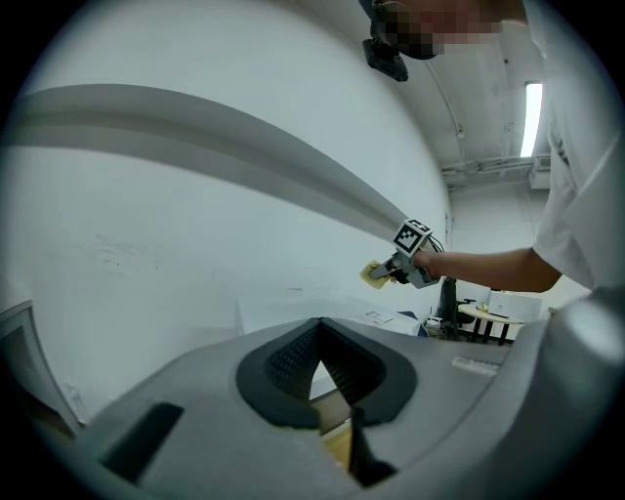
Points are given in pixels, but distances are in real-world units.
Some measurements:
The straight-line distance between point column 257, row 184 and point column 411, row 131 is 183.4 cm.
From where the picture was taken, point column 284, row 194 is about 57.4 cm away.
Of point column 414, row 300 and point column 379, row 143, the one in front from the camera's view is point column 379, row 143.
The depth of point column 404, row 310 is 133.4 cm.
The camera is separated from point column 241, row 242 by 47.9 cm.
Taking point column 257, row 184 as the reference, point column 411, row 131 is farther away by 68.7 cm.
